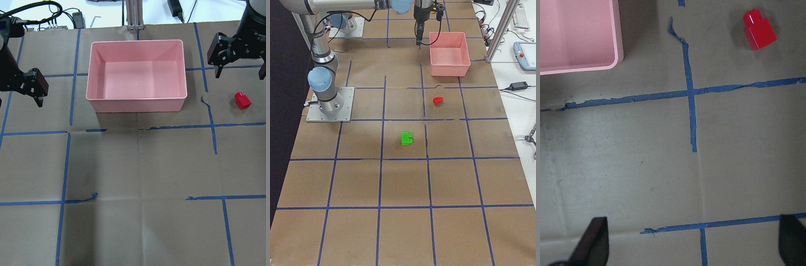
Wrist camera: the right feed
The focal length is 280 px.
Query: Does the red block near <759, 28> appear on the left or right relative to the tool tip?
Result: right
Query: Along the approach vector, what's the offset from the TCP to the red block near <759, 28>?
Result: 27.4 cm
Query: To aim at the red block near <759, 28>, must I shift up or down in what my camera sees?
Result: up
